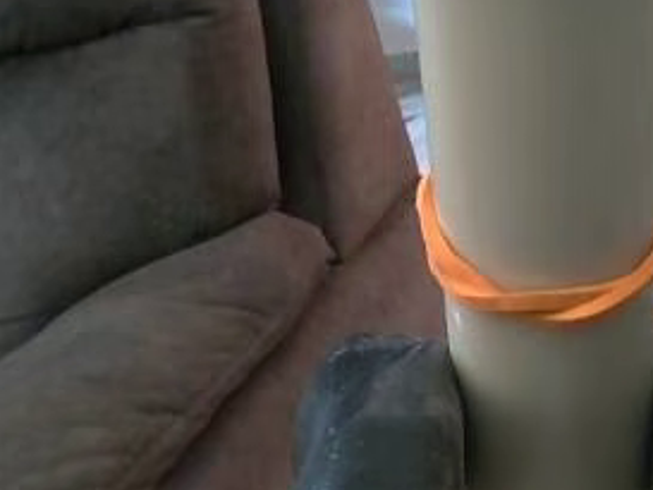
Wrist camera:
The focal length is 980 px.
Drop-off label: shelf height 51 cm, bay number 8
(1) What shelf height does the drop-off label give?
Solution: 51 cm
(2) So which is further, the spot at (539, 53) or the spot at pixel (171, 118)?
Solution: the spot at pixel (171, 118)
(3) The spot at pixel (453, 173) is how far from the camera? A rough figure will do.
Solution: 8 centimeters
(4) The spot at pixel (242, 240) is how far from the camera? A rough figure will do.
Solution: 84 centimeters
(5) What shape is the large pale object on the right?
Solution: It looks like a smooth cylinder.
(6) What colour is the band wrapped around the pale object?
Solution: The band is orange.
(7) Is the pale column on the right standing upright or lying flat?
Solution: It looks upright in the photo.
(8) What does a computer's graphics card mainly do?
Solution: It processes and renders the images shown on the screen.
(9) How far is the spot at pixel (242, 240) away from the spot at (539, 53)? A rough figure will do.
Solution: 78 centimeters
